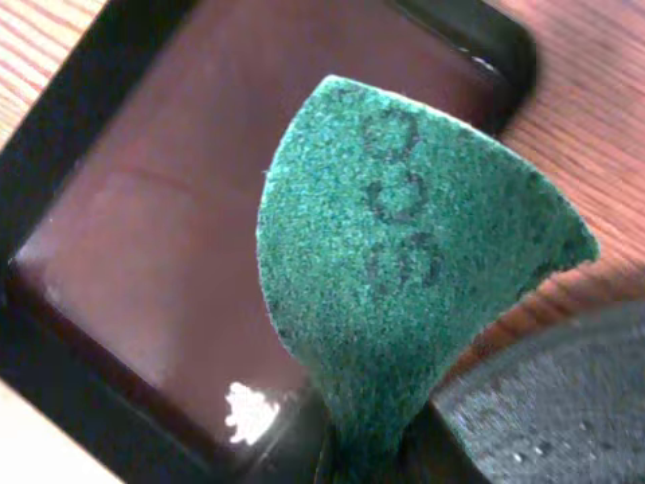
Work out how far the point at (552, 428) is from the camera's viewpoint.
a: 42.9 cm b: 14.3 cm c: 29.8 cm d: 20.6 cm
d

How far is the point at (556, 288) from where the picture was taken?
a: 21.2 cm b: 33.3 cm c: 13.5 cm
a

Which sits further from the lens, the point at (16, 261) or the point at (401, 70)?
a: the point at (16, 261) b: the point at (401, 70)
a

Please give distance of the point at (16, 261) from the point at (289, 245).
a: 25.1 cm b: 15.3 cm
a

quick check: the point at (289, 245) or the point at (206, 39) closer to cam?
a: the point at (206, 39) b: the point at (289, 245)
b

